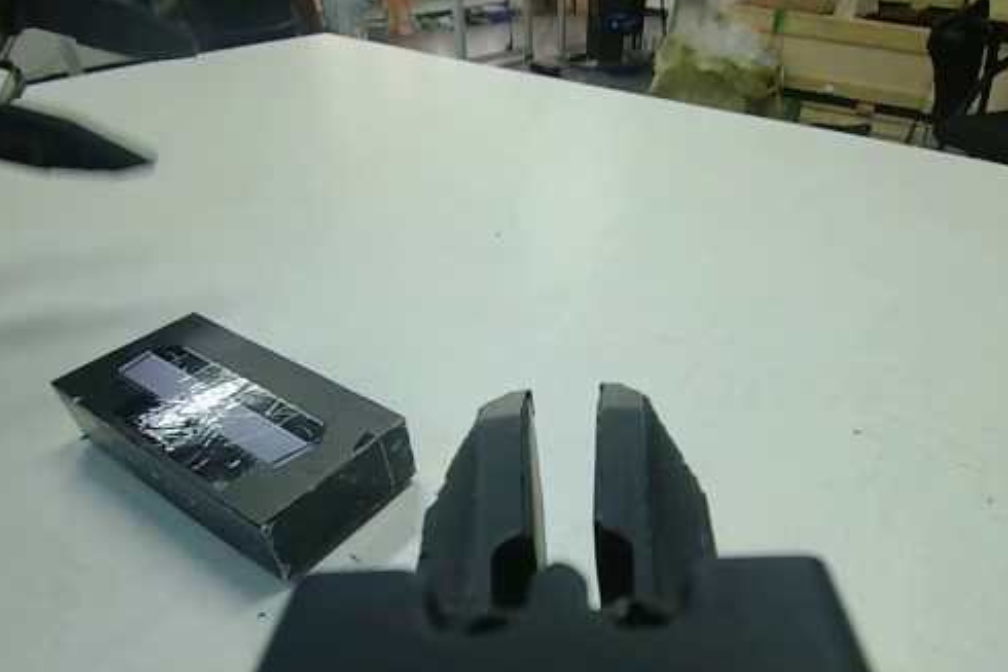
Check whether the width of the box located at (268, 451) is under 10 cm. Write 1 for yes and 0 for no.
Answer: 1
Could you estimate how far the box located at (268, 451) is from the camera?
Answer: 18.9 cm.
